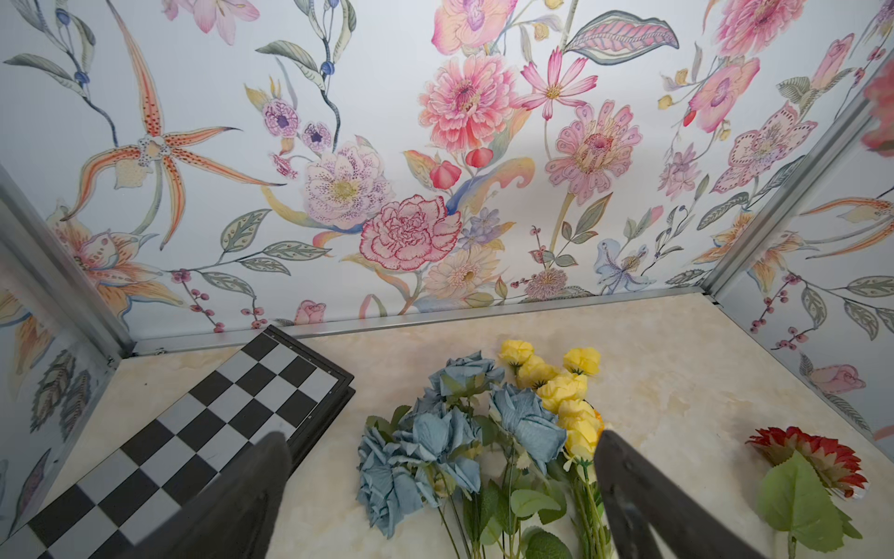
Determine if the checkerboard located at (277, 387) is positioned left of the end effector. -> Yes.
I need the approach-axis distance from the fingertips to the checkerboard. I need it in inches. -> Approx. 9.3 inches.
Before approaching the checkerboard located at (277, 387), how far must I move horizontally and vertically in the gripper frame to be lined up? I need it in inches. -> Left: 8.4 inches; down: 8.5 inches.
